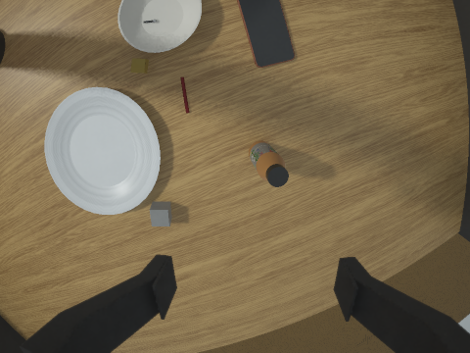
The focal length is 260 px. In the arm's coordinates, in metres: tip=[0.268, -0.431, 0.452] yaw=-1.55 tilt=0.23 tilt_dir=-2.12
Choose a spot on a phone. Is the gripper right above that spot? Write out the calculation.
Phone: pixel (266, 31)
Going straight down, the gripper lands at: (217, 127)
Offset right in the image ≈ 0.082 m
Offset up in the image ≈ 0.164 m
Image right, in the arm's axes = (cos(yaw), sin(yaw)) = (cos(-1.55), sin(-1.55)) = (0.021, -1.000)
Image up, in the arm's axes = (-sin(yaw), cos(yaw)) = (1.000, 0.021)
Move = offset right · image right + offset up · image up = 0.082 · (0.021, -1.000) + 0.164 · (1.000, 0.021) = (0.166, -0.079) m
Goal = tip + move = (0.268, -0.431) + (0.166, -0.079) = (0.434, -0.510) m
Length of the move = √(0.166² + (-0.079)²) = 0.184 m
Lined up (within 0.02 m)? 0.184 ≥ 0.02, so no
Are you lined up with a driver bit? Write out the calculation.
Driver bit: pixel (184, 94)
Going straight down, the gripper lands at: (217, 127)
Offset right in the image ≈ -0.054 m
Offset up in the image ≈ 0.059 m
Image right, in the arm's axes = (cos(yaw), sin(yaw)) = (cos(-1.55), sin(-1.55)) = (0.021, -1.000)
Image up, in the arm's axes = (-sin(yaw), cos(yaw)) = (1.000, 0.021)
Move = offset right · image right + offset up · image up = -0.054 · (0.021, -1.000) + 0.059 · (1.000, 0.021) = (0.058, 0.055) m
Goal = tip + move = (0.268, -0.431) + (0.058, 0.055) = (0.326, -0.376) m
Length of the move = √(0.058² + 0.055²) = 0.080 m
Lined up (within 0.02 m)? 0.080 ≥ 0.02, so no
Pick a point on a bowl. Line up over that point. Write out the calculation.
Bowl: pixel (165, 25)
Going straight down, the gripper lands at: (217, 127)
Offset right in the image ≈ -0.084 m
Offset up in the image ≈ 0.178 m
Image right, in the arm's axes = (cos(yaw), sin(yaw)) = (cos(-1.55), sin(-1.55)) = (0.021, -1.000)
Image up, in the arm's axes = (-sin(yaw), cos(yaw)) = (1.000, 0.021)
Move = offset right · image right + offset up · image up = -0.084 · (0.021, -1.000) + 0.178 · (1.000, 0.021) = (0.176, 0.088) m
Goal = tip + move = (0.268, -0.431) + (0.176, 0.088) = (0.444, -0.343) m
Length of the move = √(0.176² + 0.088²) = 0.197 m
Lined up before the move (within 0.02 m)? 0.197 ≥ 0.02, so no
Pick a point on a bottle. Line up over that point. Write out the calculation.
Bottle: pixel (268, 164)
Going straight down, the gripper lands at: (217, 127)
Offset right in the image ≈ 0.066 m
Offset up in the image ≈ -0.036 m
Image right, in the arm's axes = (cos(yaw), sin(yaw)) = (cos(-1.55), sin(-1.55)) = (0.021, -1.000)
Image up, in the arm's axes = (-sin(yaw), cos(yaw)) = (1.000, 0.021)
Move = offset right · image right + offset up · image up = 0.066 · (0.021, -1.000) + (-0.036) · (1.000, 0.021) = (-0.035, -0.067) m
Goal = tip + move = (0.268, -0.431) + (-0.035, -0.067) = (0.233, -0.498) m
Length of the move = √((-0.035)² + (-0.067)²) = 0.076 m
Lined up before the move (within 0.02 m)? 0.076 ≥ 0.02, so no
